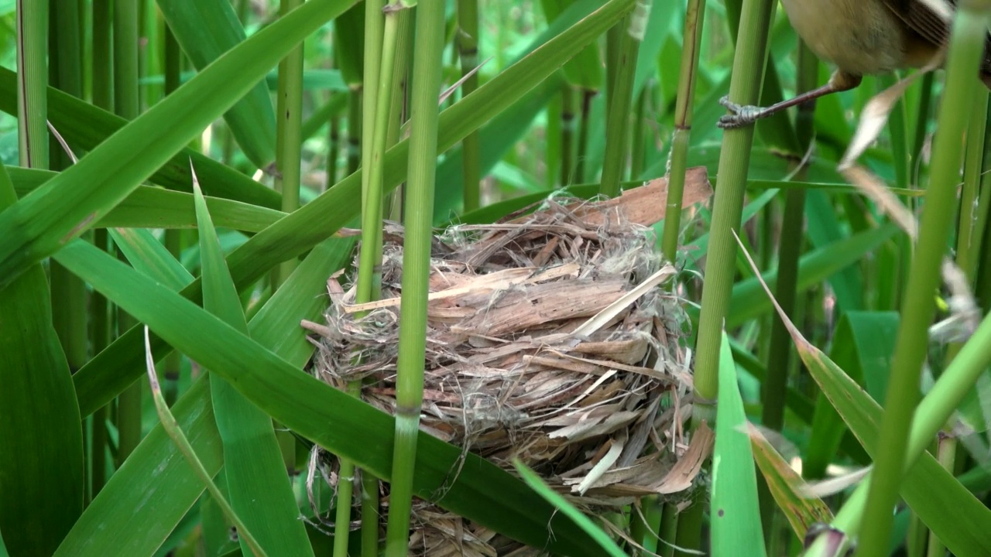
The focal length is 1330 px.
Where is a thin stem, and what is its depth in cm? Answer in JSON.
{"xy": [618, 108], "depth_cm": 36.5}
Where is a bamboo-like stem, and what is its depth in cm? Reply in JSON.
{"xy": [786, 286], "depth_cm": 44.8}
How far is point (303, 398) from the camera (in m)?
0.30
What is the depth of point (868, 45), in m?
0.41
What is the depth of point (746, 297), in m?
0.50
